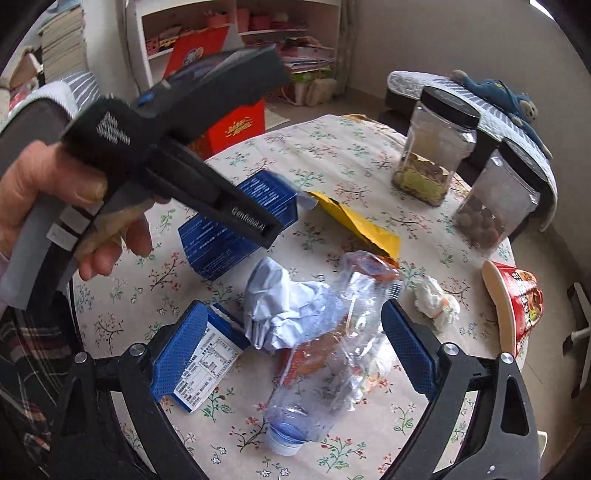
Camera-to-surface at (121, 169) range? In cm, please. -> 6.3
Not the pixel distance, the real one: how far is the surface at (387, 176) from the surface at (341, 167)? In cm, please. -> 7.9
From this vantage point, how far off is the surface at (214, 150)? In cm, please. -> 63.8
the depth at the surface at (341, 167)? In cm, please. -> 35.5
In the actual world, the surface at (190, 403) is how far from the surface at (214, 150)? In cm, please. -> 66.8
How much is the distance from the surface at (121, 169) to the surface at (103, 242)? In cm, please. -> 5.6
